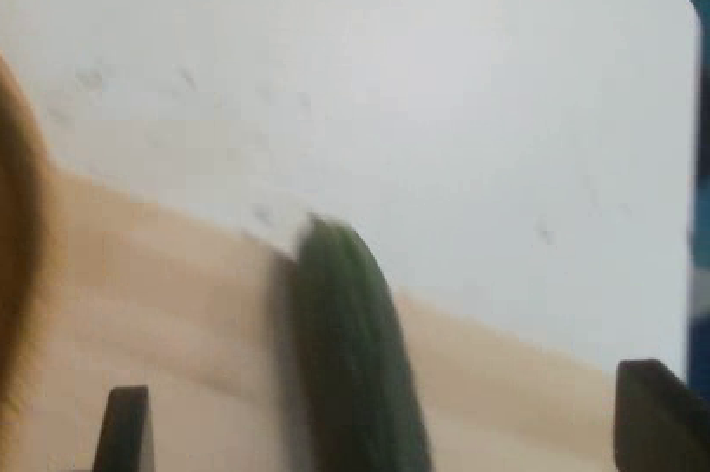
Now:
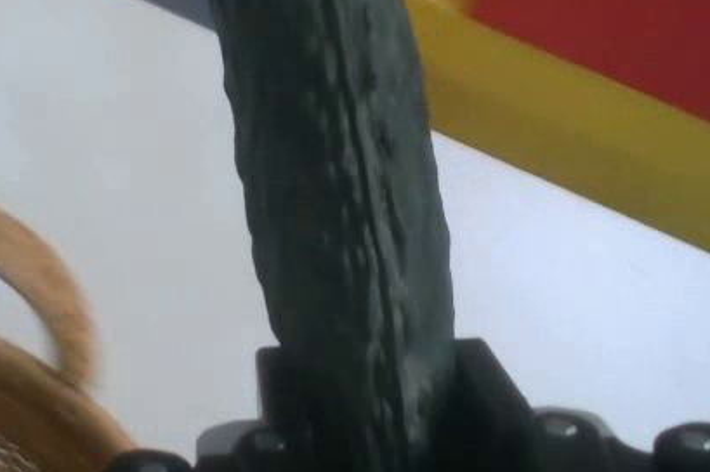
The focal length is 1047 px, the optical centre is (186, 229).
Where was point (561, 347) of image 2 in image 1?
out of view
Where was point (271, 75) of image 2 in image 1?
out of view
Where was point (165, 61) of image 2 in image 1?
out of view
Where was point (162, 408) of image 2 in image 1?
out of view
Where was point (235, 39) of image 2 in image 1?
out of view
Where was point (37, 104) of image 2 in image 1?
out of view
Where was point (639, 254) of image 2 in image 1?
out of view
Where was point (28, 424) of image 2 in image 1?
out of view
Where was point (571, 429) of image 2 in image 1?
on the gripper
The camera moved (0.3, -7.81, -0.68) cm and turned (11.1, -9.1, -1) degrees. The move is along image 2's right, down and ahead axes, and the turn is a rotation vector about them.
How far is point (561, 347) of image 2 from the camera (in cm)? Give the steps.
Match in image 1: out of view, so can't triangulate
Estimated depth ≈ 54.2 cm
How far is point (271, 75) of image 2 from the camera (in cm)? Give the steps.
Match in image 1: out of view, so can't triangulate
Estimated depth ≈ 14.9 cm
